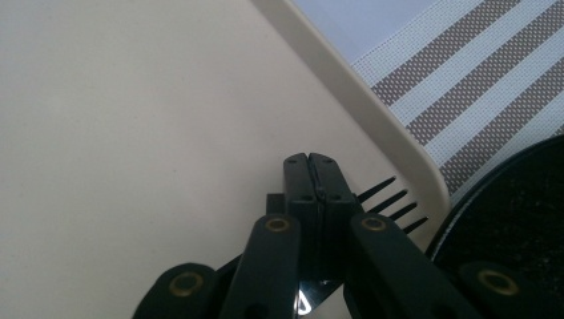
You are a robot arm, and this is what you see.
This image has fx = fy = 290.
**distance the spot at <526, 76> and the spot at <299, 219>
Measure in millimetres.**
143 millimetres

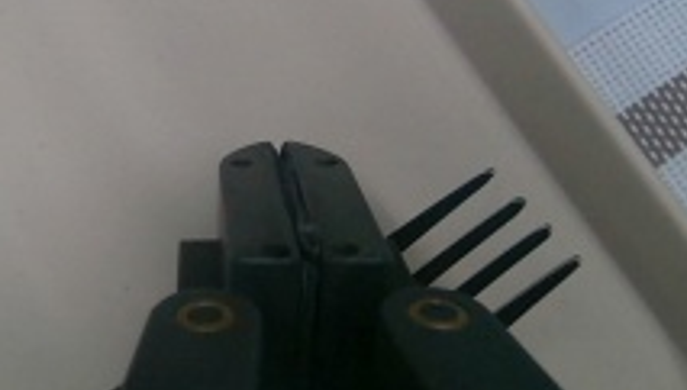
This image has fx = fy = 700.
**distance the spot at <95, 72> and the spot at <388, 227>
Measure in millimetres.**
55 millimetres

